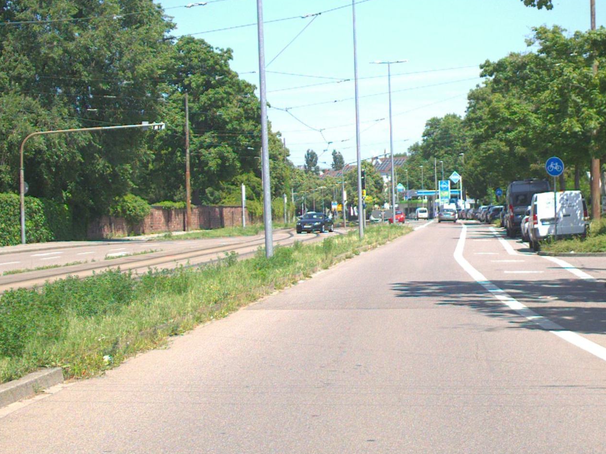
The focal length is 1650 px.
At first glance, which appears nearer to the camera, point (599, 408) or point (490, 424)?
point (490, 424)

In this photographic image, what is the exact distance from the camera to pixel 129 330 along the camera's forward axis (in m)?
17.3

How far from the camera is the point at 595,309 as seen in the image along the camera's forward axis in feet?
75.1

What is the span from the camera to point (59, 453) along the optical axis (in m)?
10.2

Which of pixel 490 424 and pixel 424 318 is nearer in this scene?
pixel 490 424

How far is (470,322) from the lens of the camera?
20453mm

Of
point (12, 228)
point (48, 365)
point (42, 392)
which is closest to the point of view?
point (42, 392)

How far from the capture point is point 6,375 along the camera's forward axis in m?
13.6

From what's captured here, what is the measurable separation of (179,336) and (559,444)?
8.49 meters

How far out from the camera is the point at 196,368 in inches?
602

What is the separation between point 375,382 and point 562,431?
3073 millimetres

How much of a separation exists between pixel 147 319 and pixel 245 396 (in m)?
5.94

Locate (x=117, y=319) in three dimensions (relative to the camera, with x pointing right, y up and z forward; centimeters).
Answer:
(-213, -106, 1906)

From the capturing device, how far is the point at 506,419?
39.0 feet

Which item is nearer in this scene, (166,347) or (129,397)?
(129,397)

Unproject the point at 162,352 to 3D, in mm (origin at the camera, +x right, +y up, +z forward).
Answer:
(-1432, -1275, 16891)

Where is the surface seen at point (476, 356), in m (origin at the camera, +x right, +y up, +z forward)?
(1.71, -1.27, 16.24)

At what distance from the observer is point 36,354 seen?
573 inches

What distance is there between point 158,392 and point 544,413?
10.6 ft

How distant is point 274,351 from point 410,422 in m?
5.45

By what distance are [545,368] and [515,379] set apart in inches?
40.5

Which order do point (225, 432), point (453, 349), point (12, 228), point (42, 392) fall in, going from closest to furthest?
point (225, 432), point (42, 392), point (453, 349), point (12, 228)

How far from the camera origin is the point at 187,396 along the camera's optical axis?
514 inches
